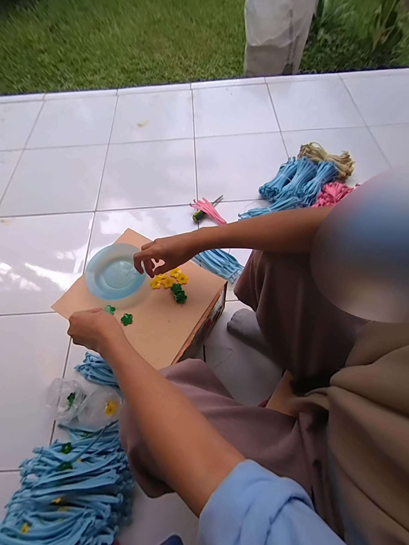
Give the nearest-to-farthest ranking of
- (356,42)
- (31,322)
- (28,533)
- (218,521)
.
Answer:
(218,521), (28,533), (31,322), (356,42)

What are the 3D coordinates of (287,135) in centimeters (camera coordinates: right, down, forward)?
(35.3, -58.5, 101.7)

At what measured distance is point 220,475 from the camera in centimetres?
21.2

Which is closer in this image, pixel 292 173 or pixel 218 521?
pixel 218 521

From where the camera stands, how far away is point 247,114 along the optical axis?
1.243 meters

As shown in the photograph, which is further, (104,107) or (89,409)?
(104,107)

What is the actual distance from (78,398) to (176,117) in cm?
126.2

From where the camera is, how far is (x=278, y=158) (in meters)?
1.110

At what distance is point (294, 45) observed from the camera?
4.185ft

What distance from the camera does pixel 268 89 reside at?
1.169 m

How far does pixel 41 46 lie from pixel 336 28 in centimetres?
208.6

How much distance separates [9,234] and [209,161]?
94.5 cm

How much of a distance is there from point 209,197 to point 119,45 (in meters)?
1.503

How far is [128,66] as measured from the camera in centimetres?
170.2

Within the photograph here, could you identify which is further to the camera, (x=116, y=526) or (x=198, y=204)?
(x=198, y=204)

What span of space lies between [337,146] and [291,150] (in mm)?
225

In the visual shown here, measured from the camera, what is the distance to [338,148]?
1.093m

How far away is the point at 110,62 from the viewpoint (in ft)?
5.667

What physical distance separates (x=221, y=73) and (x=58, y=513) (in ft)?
7.460

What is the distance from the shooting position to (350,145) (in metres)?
1.074

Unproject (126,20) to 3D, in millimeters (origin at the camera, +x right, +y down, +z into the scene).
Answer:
(-647, -2095, 1982)

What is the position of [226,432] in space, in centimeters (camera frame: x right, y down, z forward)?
(2.9, 21.4, 32.0)

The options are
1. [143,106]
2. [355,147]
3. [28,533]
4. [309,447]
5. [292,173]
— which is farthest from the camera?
[143,106]
